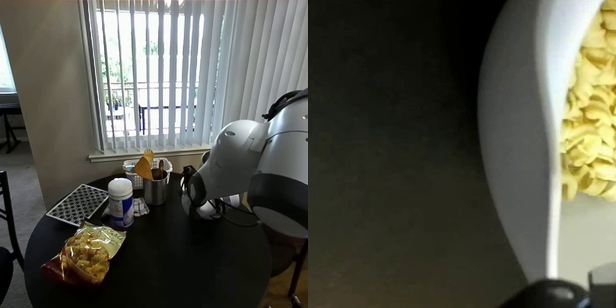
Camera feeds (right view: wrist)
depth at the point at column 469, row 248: 15.6 in
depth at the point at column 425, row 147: 13.9 in
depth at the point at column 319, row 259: 13.4 in
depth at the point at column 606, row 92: 14.7 in
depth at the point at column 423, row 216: 14.5 in
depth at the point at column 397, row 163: 13.6 in
